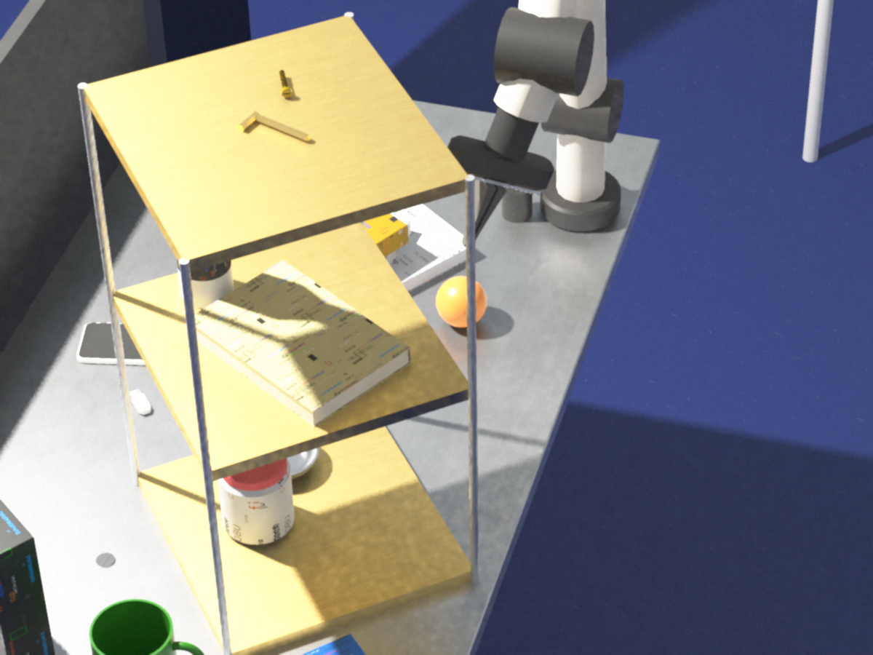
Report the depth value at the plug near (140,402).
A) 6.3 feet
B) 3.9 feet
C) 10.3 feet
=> C
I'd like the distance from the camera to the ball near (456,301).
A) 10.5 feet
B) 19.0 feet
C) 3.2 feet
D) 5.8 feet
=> A
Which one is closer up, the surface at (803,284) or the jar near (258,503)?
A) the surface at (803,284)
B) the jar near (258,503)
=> B
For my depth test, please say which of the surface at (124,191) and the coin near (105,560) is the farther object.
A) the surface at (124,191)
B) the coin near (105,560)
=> A
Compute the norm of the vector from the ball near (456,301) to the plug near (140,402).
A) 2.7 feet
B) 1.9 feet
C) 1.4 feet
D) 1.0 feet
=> C
